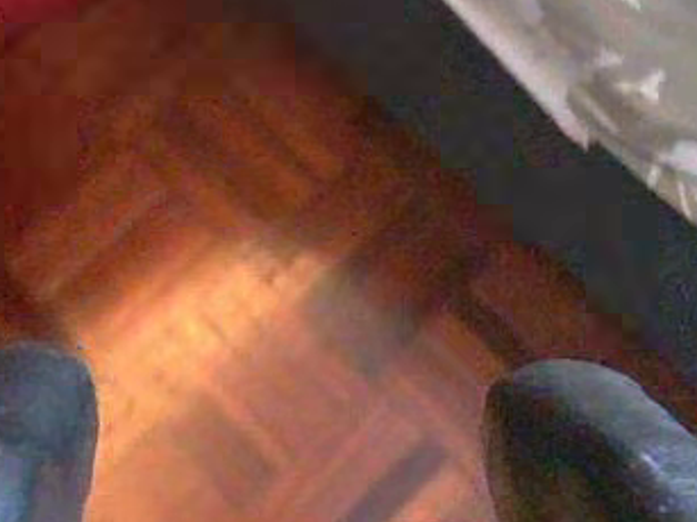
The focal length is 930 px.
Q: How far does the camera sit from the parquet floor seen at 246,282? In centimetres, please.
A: about 63.6 cm
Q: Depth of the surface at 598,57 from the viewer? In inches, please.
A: about 17.3 in
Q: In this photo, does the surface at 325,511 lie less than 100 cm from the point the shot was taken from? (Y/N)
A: Y
